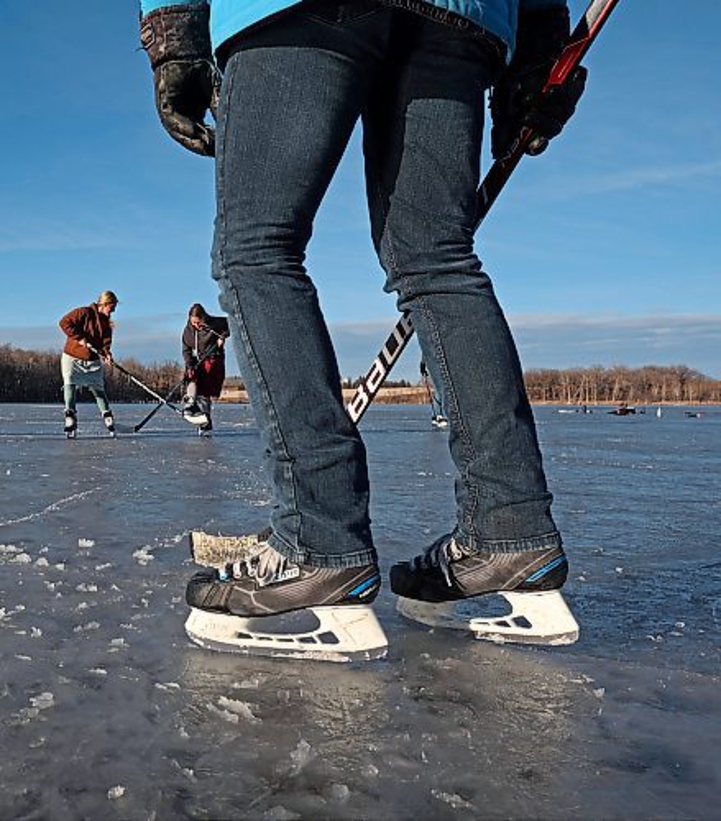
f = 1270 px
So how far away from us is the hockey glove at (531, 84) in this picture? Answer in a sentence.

The hockey glove at (531, 84) lies at roughly 2.16 m from the camera.

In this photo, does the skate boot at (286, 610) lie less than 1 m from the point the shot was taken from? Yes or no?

No

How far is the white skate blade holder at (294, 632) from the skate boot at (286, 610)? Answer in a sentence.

The estimated distance from the skate boot at (286, 610) to the white skate blade holder at (294, 632) is 0.09 m.

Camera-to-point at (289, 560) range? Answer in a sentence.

In camera coordinates, the point at (289, 560) has a depth of 1.97 m.

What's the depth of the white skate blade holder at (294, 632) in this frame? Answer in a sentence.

In camera coordinates, the white skate blade holder at (294, 632) has a depth of 2.05 m.

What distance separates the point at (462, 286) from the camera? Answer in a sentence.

The distance between the lens and the point at (462, 286) is 2.08 m.

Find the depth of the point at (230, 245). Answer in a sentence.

The point at (230, 245) has a depth from the camera of 2.00 m.

